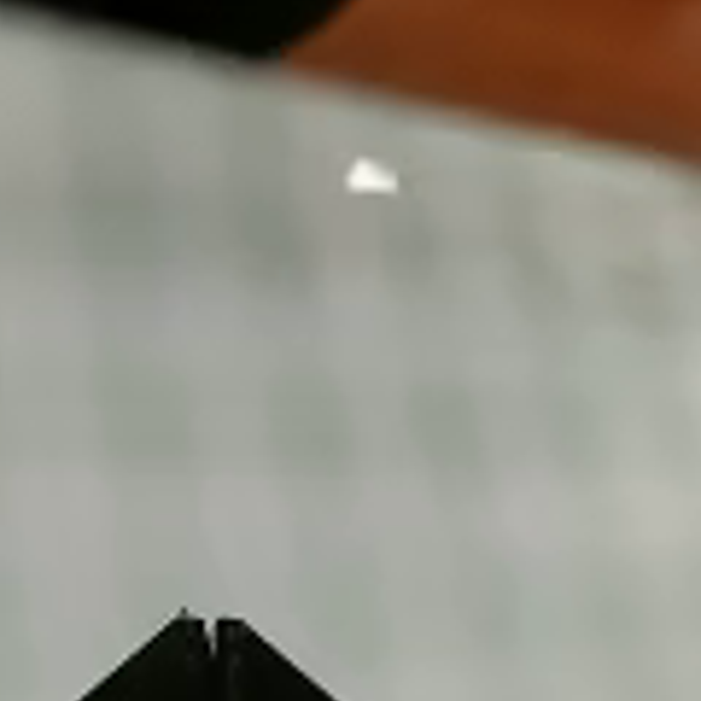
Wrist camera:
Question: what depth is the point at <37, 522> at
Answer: Looks like 47.7 cm.

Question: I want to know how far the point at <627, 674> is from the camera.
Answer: It's 62.0 cm away.

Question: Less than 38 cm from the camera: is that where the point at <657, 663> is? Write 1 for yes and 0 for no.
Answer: 0

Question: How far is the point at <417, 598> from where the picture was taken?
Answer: It's about 56.7 cm away.

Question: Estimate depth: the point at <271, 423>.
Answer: 55.4 cm or so.

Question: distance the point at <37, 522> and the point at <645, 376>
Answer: About 34.3 cm apart.

